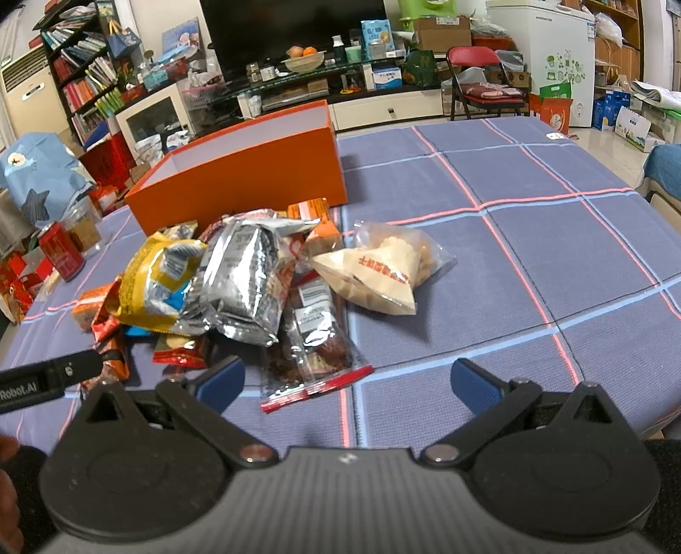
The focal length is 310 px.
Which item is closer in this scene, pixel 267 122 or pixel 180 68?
pixel 267 122

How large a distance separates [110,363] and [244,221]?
190 mm

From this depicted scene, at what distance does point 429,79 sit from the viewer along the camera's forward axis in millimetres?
1308

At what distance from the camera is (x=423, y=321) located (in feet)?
0.776

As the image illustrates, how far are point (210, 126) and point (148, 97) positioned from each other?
45.1cm

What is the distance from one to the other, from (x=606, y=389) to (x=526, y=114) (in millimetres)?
1797

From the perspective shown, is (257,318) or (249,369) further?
(249,369)

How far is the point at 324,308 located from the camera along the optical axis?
0.748 feet

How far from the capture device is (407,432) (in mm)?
178

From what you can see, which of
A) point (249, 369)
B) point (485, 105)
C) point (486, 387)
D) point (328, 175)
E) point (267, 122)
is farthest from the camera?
point (485, 105)

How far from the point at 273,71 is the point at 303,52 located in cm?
19.0

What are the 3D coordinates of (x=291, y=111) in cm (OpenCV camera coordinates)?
(-9.2, -26.6, 43.6)

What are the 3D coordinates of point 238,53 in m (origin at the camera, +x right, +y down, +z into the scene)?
(-0.645, -1.322, 1.394)

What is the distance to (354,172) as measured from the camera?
44.1cm

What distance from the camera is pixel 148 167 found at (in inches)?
58.66

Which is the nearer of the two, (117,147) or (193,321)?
(193,321)

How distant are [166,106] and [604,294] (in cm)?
203.7

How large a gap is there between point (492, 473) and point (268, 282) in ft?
0.598

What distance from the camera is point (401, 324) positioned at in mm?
238

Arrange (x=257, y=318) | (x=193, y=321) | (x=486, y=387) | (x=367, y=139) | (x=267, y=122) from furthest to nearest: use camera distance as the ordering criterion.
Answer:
1. (x=367, y=139)
2. (x=267, y=122)
3. (x=193, y=321)
4. (x=257, y=318)
5. (x=486, y=387)

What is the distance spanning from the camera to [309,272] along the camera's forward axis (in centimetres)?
25.5

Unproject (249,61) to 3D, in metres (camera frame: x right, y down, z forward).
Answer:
(-0.582, -1.268, 1.432)

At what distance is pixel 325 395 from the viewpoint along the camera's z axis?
0.676ft
